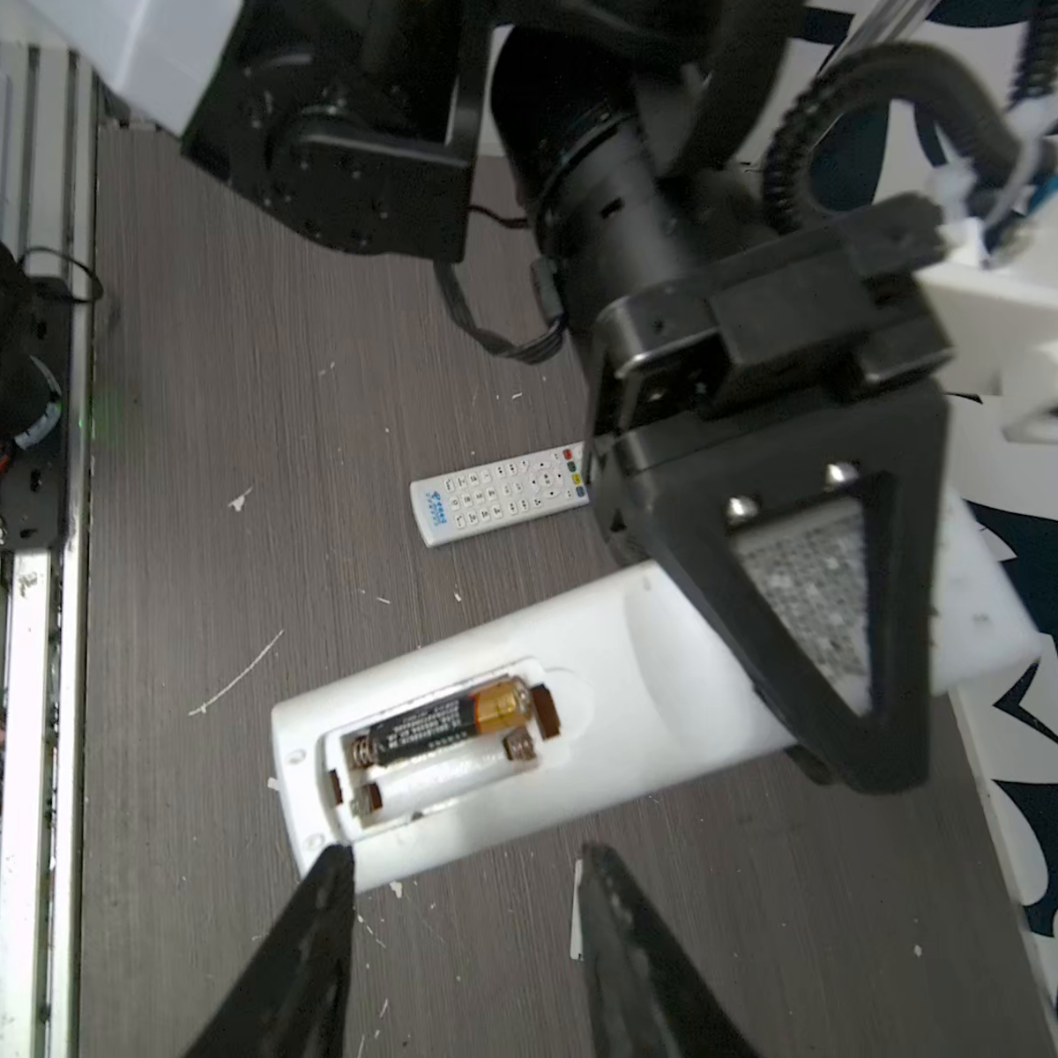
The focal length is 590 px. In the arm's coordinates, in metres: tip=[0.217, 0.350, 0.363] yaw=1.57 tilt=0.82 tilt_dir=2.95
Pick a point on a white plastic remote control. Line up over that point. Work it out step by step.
White plastic remote control: at (627, 679)
Spot straight below the gripper: (424, 836)
Offset right in the image ~ 0.044 m
Offset up in the image ~ 0.032 m
Image right, in the arm's axes = (cos(yaw), sin(yaw)) = (cos(1.57), sin(1.57)) = (0.001, 1.000)
Image up, in the arm's axes = (-sin(yaw), cos(yaw)) = (-1.000, 0.001)
Move = offset right * image right + offset up * image up = 0.044 * (0.001, 1.000) + 0.032 * (-1.000, 0.001) = (-0.032, 0.044) m
Target = tip + move = (0.217, 0.350) + (-0.032, 0.044) = (0.185, 0.394) m
Length of the move = sqrt((-0.032)**2 + 0.044**2) = 0.054 m
Lined up before the move (within 0.02 m)? 0.054 >= 0.02, so no
